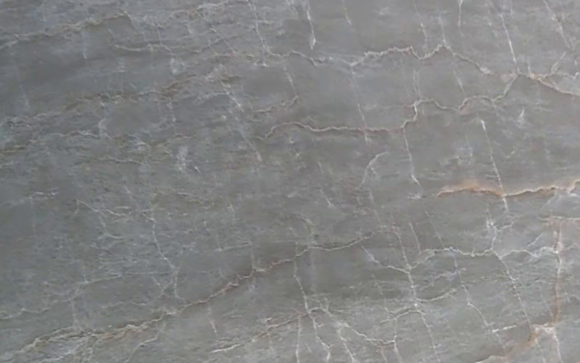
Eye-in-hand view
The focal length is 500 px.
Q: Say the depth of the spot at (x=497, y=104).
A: 0.234 metres, roughly.
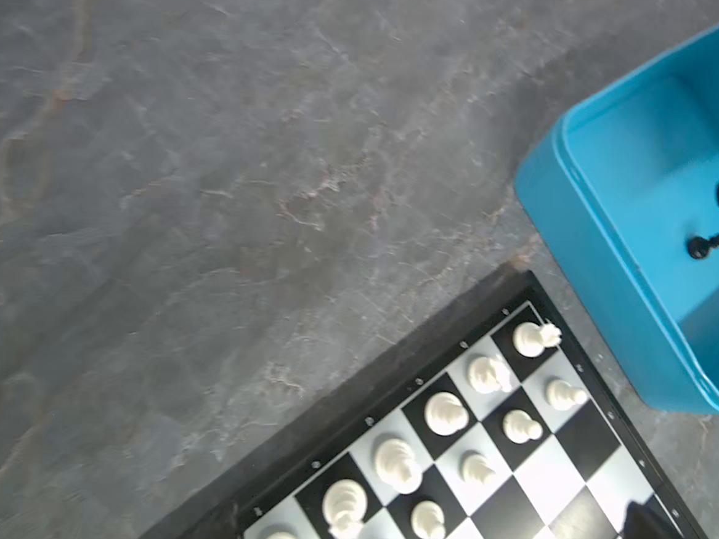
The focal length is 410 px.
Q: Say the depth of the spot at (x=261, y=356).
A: 0.232 metres, roughly.
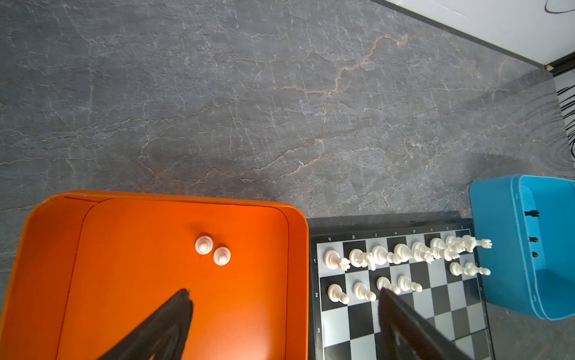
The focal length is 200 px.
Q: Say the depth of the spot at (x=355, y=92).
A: 0.287 metres, roughly.
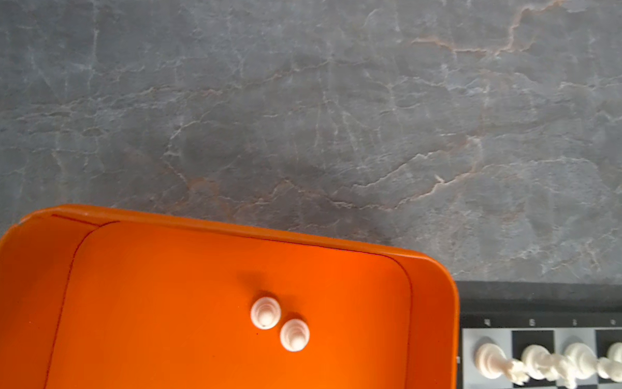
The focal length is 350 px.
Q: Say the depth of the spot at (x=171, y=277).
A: 0.190 metres, roughly.
